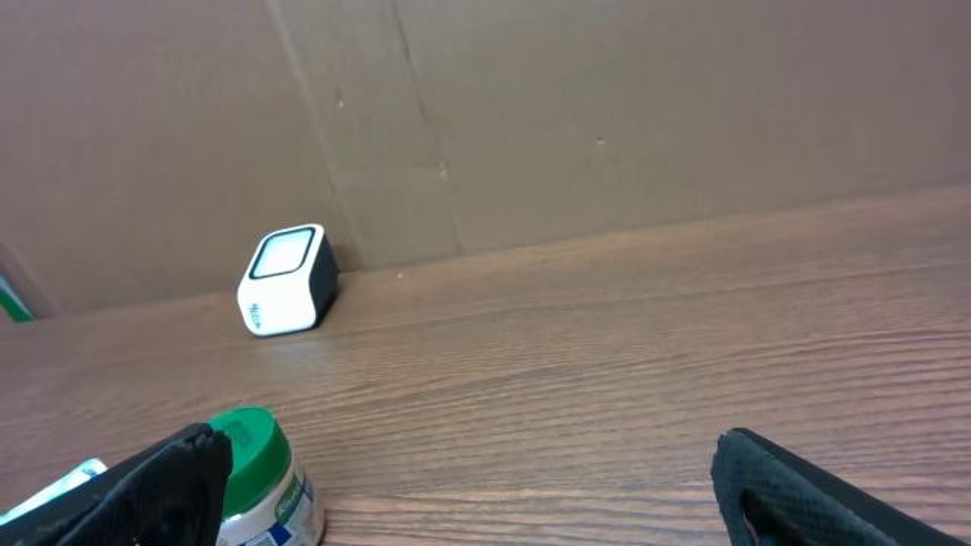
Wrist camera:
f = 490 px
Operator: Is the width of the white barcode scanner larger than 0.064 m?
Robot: yes
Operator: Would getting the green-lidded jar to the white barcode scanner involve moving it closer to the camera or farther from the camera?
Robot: farther
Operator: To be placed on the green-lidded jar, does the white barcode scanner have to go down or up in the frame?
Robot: down
